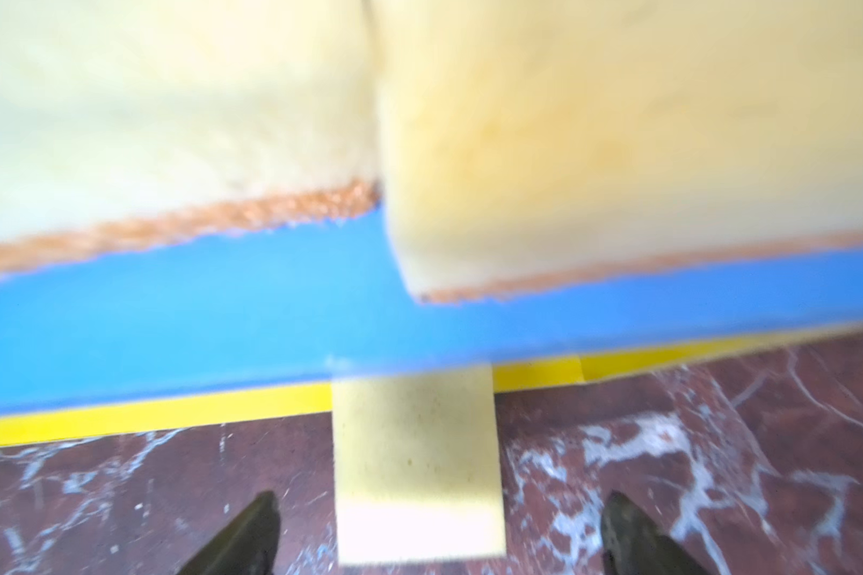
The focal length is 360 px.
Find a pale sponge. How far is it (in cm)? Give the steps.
Position in the image: (416, 450)
Opposite edges: (334, 473), (499, 460)
Size in the image = √((499 − 334)² + (473 − 460)²) = 166 px
Real size ≈ 6.8 cm
Depth = focal length × real size / size in the image = 360 × 6.8 / 166 = 14.7 cm
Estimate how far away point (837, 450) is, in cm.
17.4
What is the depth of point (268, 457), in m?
0.178
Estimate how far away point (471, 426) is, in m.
0.150
